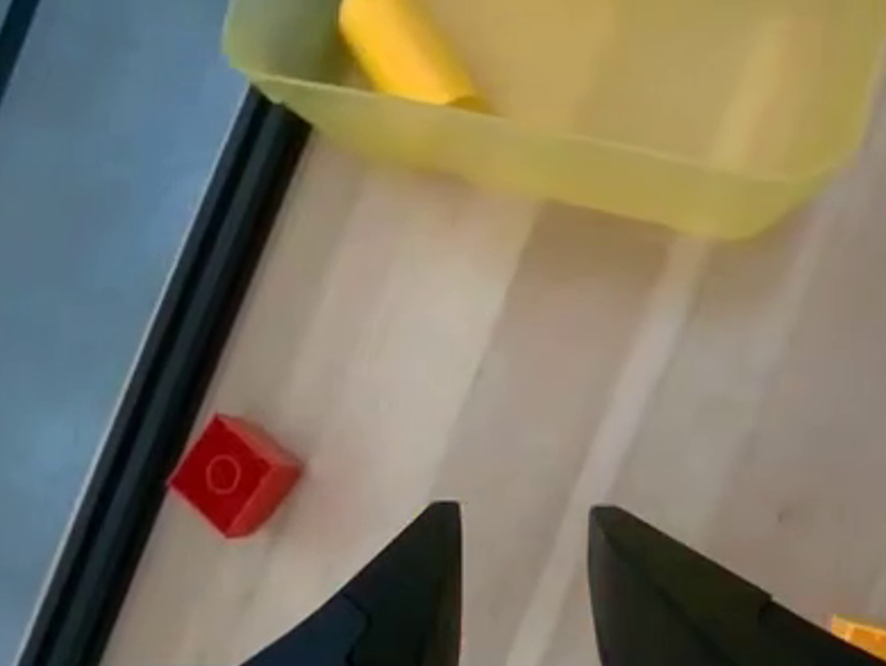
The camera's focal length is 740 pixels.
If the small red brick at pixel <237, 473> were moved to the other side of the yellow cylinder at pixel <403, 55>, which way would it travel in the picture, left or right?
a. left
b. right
b
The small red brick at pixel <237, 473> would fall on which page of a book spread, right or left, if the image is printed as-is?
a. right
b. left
b
